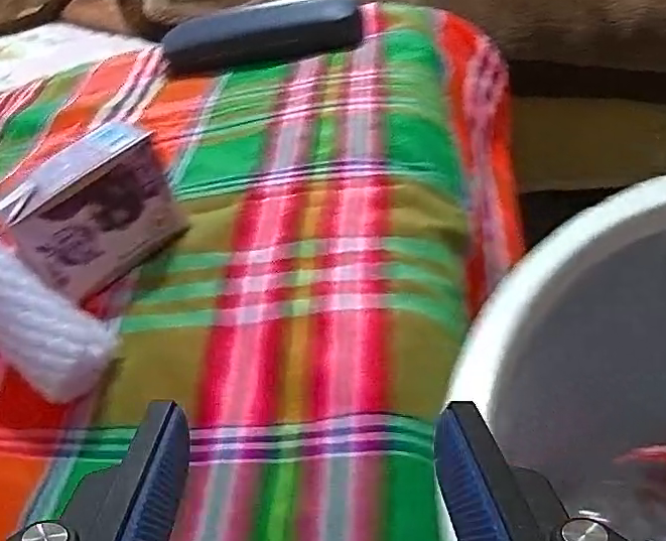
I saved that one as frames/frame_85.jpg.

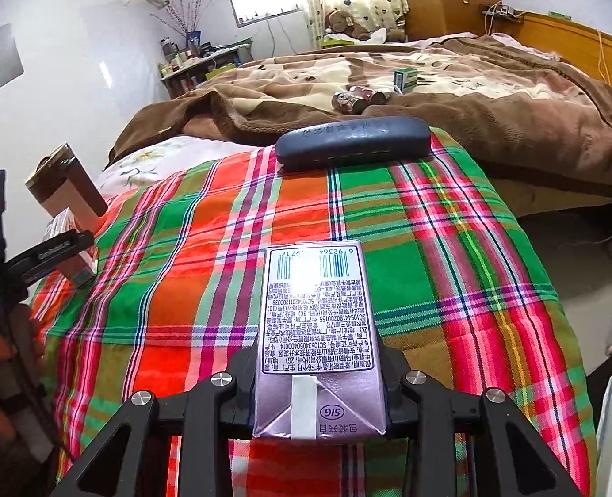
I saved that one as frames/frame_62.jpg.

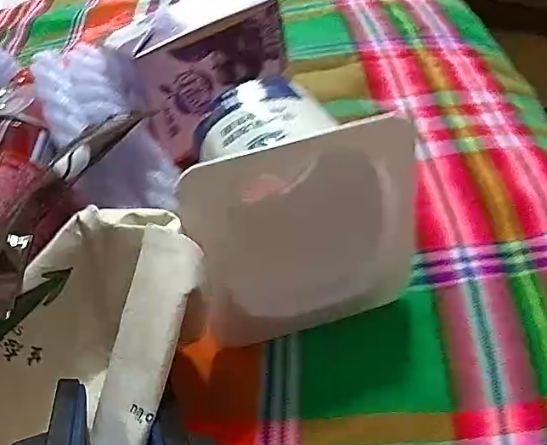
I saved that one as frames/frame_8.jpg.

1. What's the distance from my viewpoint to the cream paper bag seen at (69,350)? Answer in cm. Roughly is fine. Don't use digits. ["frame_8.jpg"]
Twelve centimetres.
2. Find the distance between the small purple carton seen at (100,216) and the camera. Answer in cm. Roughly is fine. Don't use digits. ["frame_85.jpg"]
Twenty-four centimetres.
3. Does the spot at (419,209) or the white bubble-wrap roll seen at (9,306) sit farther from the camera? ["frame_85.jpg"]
The spot at (419,209).
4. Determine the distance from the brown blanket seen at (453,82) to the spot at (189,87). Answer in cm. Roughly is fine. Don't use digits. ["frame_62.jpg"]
Two hundred fourteen centimetres.
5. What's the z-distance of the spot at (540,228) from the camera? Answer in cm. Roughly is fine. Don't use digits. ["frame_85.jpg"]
Seventy-one centimetres.
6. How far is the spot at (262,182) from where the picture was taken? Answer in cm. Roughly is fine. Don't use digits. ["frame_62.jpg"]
Twenty-five centimetres.
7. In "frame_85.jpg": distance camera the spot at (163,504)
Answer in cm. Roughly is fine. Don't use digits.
Ten centimetres.
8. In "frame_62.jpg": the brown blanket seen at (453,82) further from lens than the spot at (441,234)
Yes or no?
Yes.
